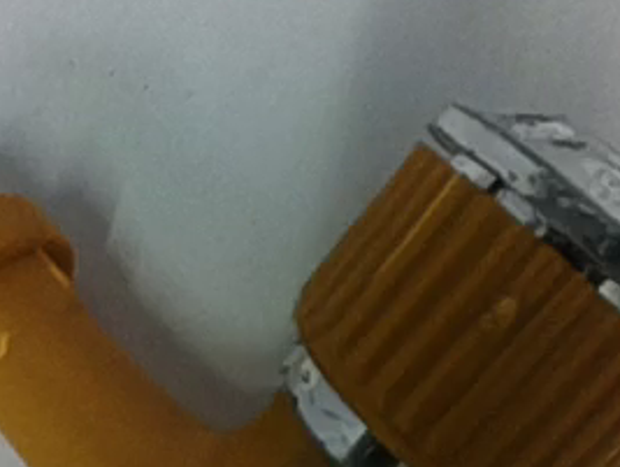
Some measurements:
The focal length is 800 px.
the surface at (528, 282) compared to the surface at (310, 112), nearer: the surface at (528, 282)
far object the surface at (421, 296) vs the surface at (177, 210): the surface at (177, 210)
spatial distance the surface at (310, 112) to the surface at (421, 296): 56mm
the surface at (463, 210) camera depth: 72mm
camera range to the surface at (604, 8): 124mm
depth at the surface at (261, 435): 83mm
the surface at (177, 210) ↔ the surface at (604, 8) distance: 77mm
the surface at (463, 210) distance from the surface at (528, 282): 9mm
